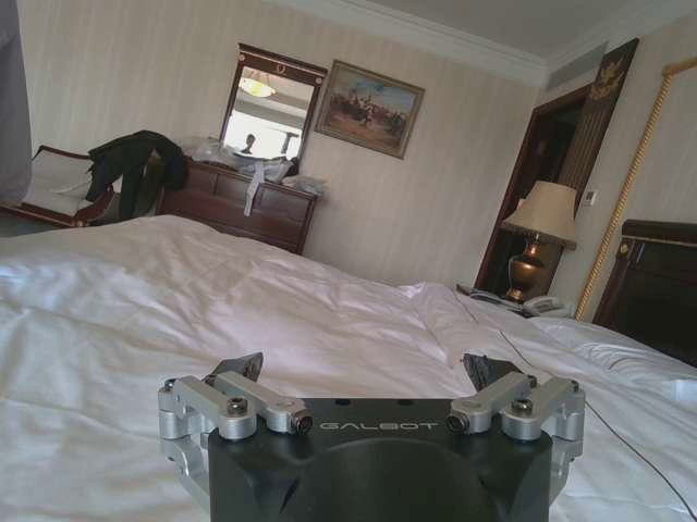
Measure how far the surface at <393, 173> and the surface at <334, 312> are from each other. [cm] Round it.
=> About 280 cm.
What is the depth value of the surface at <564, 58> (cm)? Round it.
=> About 331 cm.
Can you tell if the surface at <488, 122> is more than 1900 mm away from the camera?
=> Yes.
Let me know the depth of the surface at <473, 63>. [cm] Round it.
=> About 360 cm.
